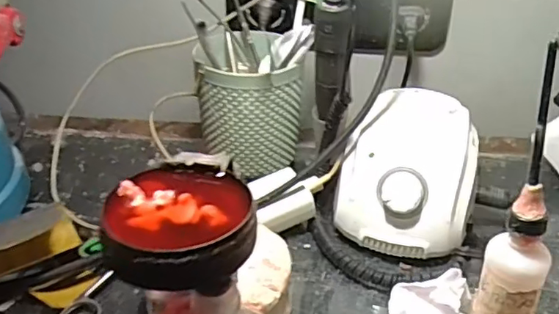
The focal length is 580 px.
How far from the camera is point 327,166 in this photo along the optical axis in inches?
19.16

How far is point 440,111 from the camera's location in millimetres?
477

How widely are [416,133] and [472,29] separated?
274mm

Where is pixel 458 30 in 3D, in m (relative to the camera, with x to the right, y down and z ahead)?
(0.209, -0.147, 0.672)

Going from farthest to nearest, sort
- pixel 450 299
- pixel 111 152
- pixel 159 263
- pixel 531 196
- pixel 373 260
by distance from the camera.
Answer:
pixel 111 152, pixel 373 260, pixel 450 299, pixel 531 196, pixel 159 263

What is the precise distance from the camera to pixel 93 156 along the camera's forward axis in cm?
56.2

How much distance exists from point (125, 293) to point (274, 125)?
18.7cm

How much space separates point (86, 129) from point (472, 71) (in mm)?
443

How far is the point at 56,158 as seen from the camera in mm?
518

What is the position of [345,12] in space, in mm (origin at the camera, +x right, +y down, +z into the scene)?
(47, -104, 415)

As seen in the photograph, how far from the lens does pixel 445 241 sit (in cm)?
42.7

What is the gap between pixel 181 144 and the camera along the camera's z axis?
1.914 ft

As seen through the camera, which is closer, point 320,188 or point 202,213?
point 202,213

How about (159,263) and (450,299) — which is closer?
(159,263)

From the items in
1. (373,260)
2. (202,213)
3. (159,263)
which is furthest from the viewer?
(373,260)

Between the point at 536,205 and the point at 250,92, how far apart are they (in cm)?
23.7

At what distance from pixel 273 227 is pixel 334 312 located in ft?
0.255

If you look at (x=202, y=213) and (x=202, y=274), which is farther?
(x=202, y=213)

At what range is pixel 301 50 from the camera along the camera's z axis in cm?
48.2

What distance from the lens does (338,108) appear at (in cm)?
44.6

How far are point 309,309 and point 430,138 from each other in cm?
16.4

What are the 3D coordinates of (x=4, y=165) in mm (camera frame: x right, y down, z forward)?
(-221, 7, 463)

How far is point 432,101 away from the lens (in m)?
0.489
